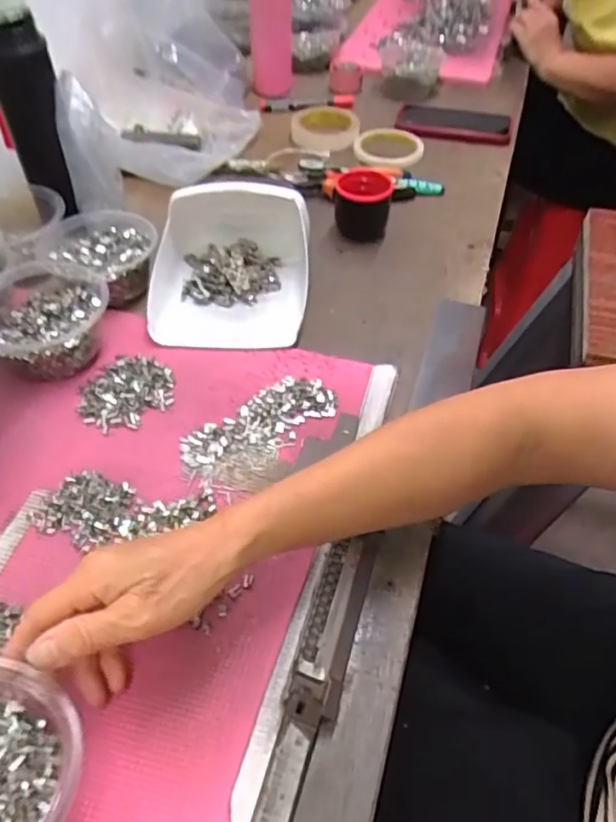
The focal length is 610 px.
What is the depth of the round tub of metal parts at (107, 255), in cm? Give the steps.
Edge pixels: (39, 245), (157, 245)
Real span: about 12.1 cm
Apparent span = 157 - 39 = 118 px
Depth = focal length * real span / apparent span = 610 * 12.1 / 118 = 62.6 cm
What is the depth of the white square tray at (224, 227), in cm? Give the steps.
Edge pixels: (227, 181), (227, 349)
Real span: about 16.7 cm
Apparent span = 349 - 181 = 168 px
Depth = focal length * real span / apparent span = 610 * 16.7 / 168 = 60.6 cm
